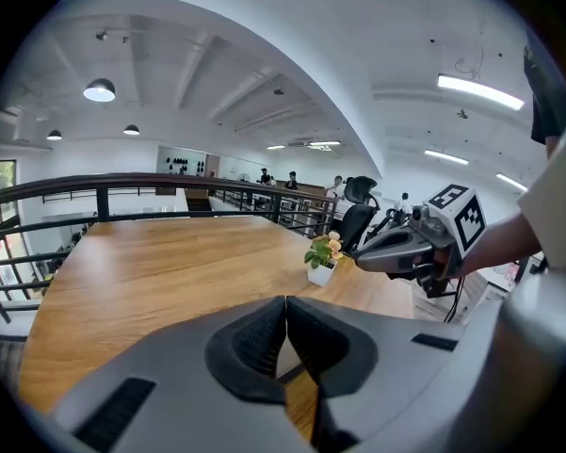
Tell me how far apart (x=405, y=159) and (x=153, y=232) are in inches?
239.67

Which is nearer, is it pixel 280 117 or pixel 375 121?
pixel 375 121

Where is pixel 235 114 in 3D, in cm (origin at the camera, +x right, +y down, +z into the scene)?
(-161.8, -387.7, 402.8)

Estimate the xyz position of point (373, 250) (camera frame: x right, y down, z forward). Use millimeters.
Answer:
(134, 35, 188)

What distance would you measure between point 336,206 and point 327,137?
12.258 ft

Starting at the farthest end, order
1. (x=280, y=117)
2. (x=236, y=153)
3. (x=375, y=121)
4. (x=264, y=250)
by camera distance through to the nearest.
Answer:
1. (x=236, y=153)
2. (x=280, y=117)
3. (x=375, y=121)
4. (x=264, y=250)

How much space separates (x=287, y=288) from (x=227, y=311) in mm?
295

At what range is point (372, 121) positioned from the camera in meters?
2.40

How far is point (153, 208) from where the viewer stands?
355.6 cm

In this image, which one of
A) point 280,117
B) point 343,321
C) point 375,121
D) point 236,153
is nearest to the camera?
point 343,321

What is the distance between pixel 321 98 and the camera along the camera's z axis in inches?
51.23

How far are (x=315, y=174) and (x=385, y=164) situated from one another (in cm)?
263.2

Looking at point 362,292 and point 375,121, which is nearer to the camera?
point 362,292

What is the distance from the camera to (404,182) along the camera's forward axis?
3.79 m

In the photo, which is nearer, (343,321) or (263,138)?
(343,321)

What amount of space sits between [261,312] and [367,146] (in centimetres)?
341.4

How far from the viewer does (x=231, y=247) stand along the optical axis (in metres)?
0.50

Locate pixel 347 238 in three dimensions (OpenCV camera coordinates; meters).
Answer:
(0.368, 0.069, 0.762)

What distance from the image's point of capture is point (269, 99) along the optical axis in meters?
3.11

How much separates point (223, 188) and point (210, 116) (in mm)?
5455

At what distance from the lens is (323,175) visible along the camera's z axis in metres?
5.33

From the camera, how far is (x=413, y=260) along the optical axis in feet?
0.47

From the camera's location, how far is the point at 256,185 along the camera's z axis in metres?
1.08
